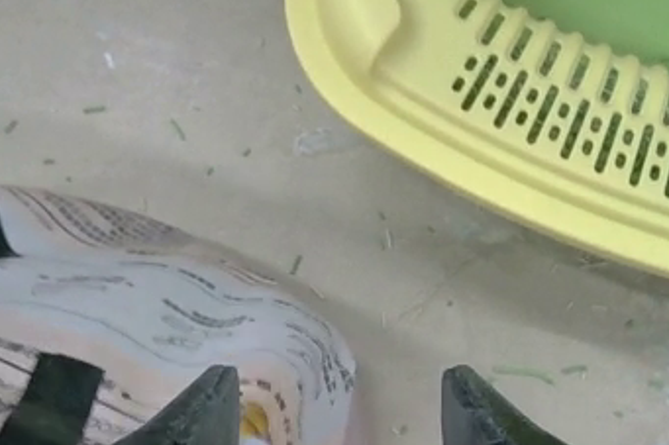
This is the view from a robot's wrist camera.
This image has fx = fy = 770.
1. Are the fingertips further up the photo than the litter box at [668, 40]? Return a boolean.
False.
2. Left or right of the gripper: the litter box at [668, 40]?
Easy: right.
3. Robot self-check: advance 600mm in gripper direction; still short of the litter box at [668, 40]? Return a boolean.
False
